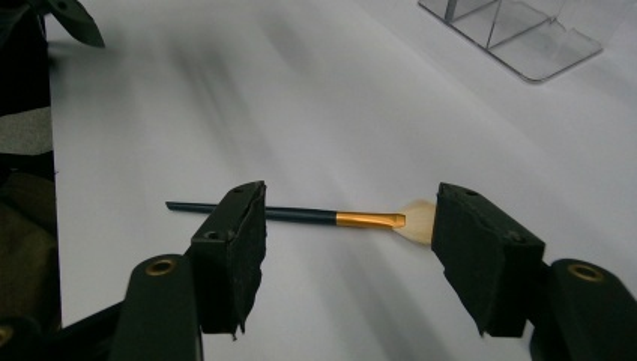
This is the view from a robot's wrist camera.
The estimated distance from the surface at (571, 38) to the surface at (125, 256) is 312 mm.
Along the camera's viewing axis, the surface at (212, 345) is 156 mm out.
From the lens, the surface at (454, 80) is about 216 mm away.
Straight-line distance, the surface at (215, 187) to the surface at (454, 80): 171 mm.
Relative to the camera, the surface at (215, 187) is deeper than the surface at (290, 268) by 37 mm.
